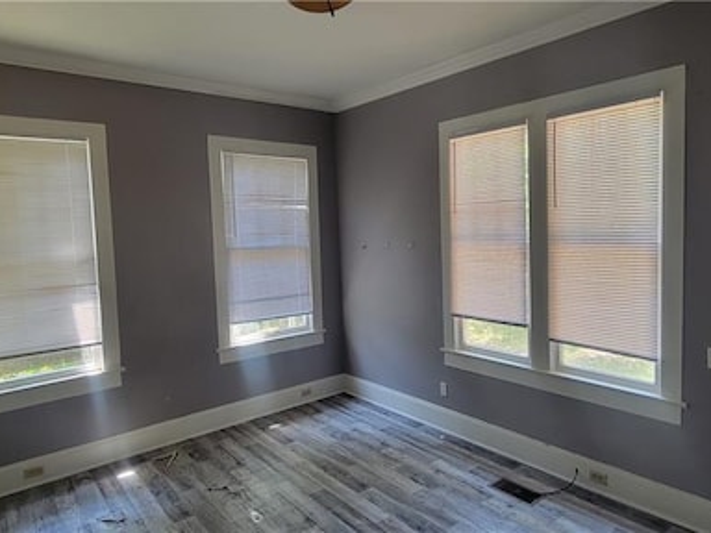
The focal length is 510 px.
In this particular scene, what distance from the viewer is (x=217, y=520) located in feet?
9.42

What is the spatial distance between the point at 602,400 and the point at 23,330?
3.53 meters

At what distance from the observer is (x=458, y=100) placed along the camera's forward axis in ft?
11.4

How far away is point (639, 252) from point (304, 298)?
9.27 ft

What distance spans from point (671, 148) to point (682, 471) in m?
1.62

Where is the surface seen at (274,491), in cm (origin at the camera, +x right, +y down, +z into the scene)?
(-47, 136, 315)

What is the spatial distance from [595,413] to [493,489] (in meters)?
0.75

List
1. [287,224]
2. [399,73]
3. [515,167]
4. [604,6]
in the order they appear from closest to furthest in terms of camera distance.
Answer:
[604,6], [515,167], [399,73], [287,224]

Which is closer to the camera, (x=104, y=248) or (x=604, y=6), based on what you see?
(x=604, y=6)

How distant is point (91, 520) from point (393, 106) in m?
3.36

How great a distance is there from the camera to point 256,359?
14.3ft

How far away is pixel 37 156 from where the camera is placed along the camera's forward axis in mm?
3369

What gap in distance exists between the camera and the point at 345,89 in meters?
4.22

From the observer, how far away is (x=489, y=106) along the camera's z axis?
3265mm

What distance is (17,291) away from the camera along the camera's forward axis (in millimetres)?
3349

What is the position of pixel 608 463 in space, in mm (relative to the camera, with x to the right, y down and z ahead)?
(1438, 1117, 2778)

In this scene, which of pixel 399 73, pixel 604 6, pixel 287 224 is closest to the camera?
pixel 604 6

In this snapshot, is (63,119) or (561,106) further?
(63,119)

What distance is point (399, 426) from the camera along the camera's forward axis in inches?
157

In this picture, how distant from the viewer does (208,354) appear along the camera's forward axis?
13.5 feet

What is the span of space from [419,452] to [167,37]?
3.06 m

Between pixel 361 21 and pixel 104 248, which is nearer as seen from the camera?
pixel 361 21

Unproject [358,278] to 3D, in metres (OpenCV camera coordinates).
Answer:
(0.04, 0.11, 4.57)
